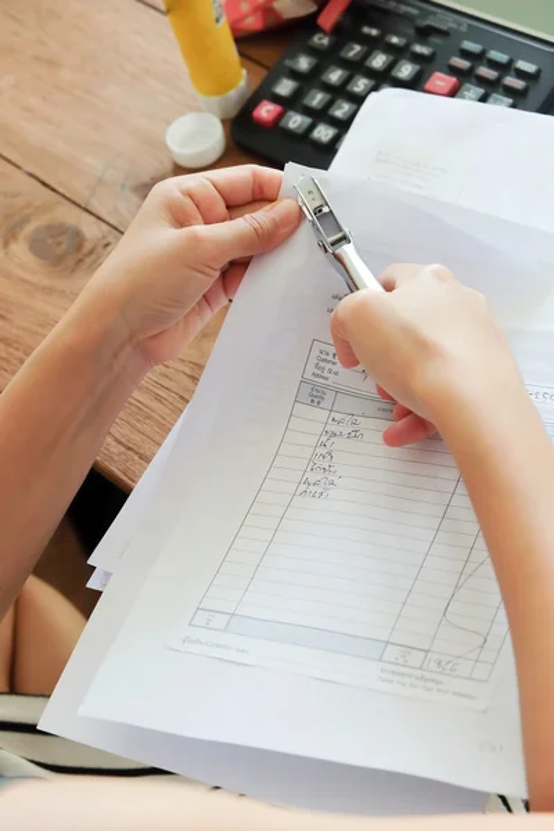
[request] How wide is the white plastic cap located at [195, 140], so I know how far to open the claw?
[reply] About 3.3 cm.
